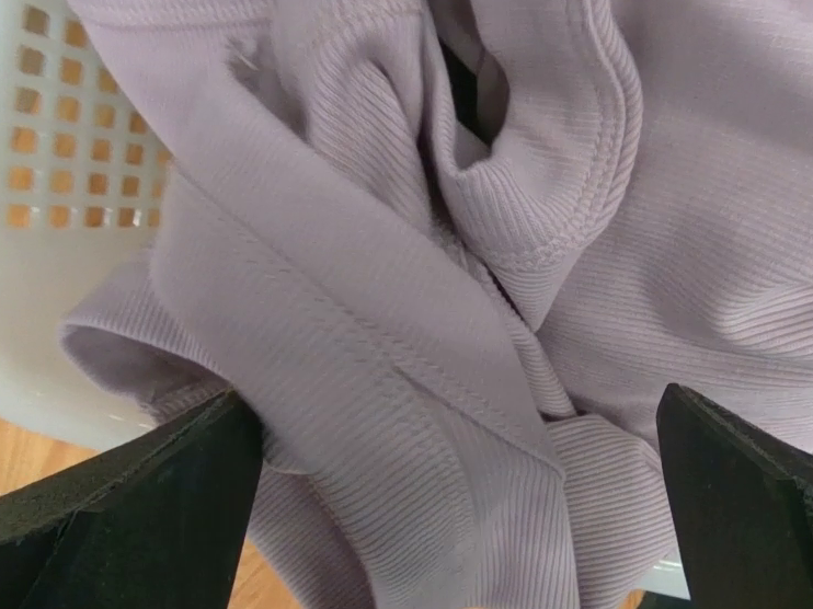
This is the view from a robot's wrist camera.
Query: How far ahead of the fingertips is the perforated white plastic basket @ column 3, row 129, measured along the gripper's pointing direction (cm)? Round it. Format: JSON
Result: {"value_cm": 7}
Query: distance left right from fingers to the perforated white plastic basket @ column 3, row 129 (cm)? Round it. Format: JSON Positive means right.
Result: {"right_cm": -12}
